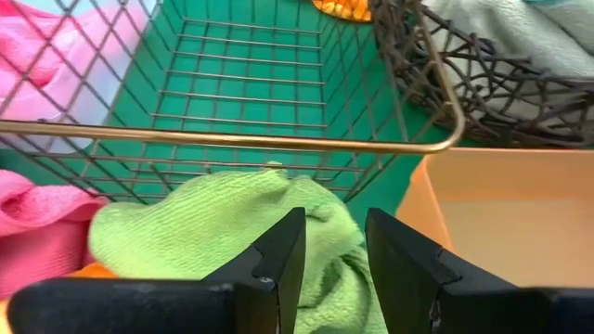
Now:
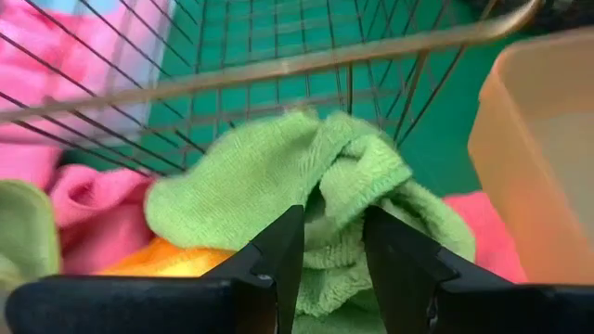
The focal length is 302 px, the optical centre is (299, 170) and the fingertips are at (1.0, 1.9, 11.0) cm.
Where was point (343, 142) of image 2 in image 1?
[313, 205]
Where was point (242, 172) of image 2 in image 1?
[210, 213]
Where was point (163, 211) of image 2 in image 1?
[114, 237]
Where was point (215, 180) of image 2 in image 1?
[181, 216]
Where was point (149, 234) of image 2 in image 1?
[81, 258]
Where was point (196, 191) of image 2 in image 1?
[158, 223]
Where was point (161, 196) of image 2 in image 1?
[114, 221]
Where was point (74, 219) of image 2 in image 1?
out of view
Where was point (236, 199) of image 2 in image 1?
[197, 238]
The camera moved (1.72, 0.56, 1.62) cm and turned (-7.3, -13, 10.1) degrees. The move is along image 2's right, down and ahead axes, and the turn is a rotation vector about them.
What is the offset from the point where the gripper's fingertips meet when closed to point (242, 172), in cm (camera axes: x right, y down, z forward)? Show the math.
Match in image 1: (210, 213)
Lens distortion: small
Corrected for the turn = (210, 213) rotated by (7.3, 13, -10.1) degrees = (286, 182)
Disparity in x = 286 - 242 = 44 px
Pixels from centre = 286 - 299 = -13 px
Depth = (focal length * move right - pixels from centre * move ahead) / disparity = (302 * 1.72 - (-13) * 1.62) / 44 = (519.44 - (-21.06)) / 44 = 540.5 / 44 = 12.3 cm
Right of the camera = (x - centre x) * depth / focal length = (242 - 299) * 12.3 / 302 = -2.3 cm
Down from the camera = (y - centre y) * depth / focal length = (172 - 170) * 12.3 / 302 = 0.1 cm
From the fingertips = (right, down, depth) - fingertips = (-2.3, 0.1, 12.3) - (1.0, 1.9, 11.0) = (-3.3, -1.8, 1.3) cm
Between the fingers? no
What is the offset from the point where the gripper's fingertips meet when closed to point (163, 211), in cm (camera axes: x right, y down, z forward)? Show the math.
Match in image 1: (114, 237)
Lens distortion: small
Corrected for the turn = (114, 237) rotated by (7.3, 13, -10.1) degrees = (210, 215)
Disparity in x = 210 - 163 = 47 px
Pixels from centre = 210 - 299 = -89 px
Depth = (focal length * move right - pixels from centre * move ahead) / disparity = (302 * 1.72 - (-89) * 1.62) / 47 = (519.44 - (-144.18)) / 47 = 663.62 / 47 = 14.1 cm
Right of the camera = (x - centre x) * depth / focal length = (163 - 299) * 14.1 / 302 = -6.3 cm
Down from the camera = (y - centre y) * depth / focal length = (211 - 170) * 14.1 / 302 = 1.9 cm
From the fingertips = (right, down, depth) - fingertips = (-6.3, 1.9, 14.1) - (1.0, 1.9, 11.0) = (-7.3, 0.0, 3.1) cm
Between the fingers? no
